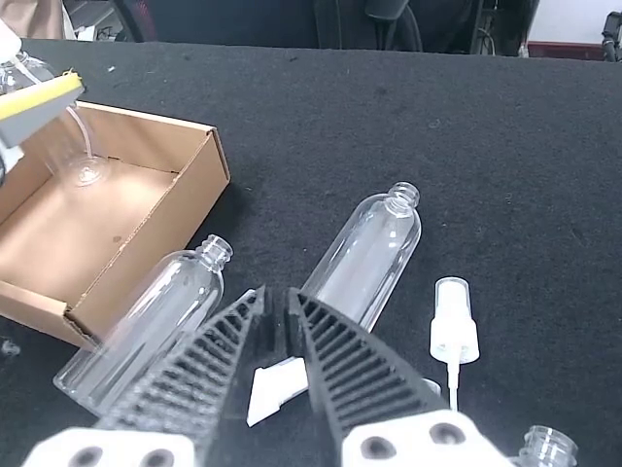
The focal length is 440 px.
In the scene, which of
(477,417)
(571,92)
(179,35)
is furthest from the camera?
(179,35)

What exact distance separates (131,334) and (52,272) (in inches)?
3.80

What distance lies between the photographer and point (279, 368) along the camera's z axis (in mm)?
219

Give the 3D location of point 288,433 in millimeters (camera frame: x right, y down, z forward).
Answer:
(-8, 96, 210)

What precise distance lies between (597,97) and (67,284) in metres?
0.386

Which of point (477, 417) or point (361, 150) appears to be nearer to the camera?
point (477, 417)

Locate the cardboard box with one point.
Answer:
[108, 208]

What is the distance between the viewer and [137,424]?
0.082 metres

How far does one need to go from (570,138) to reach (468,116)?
0.068 metres

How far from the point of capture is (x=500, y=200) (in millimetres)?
277

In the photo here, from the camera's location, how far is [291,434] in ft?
0.686

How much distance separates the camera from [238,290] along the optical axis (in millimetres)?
260

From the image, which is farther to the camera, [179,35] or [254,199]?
[179,35]

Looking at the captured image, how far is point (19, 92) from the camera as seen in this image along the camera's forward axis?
23.7cm

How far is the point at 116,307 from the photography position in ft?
0.760

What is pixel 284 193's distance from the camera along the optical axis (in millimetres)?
301

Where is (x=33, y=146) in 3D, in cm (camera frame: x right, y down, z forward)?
(-19.6, -6.0, 31.8)

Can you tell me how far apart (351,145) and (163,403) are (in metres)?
0.261
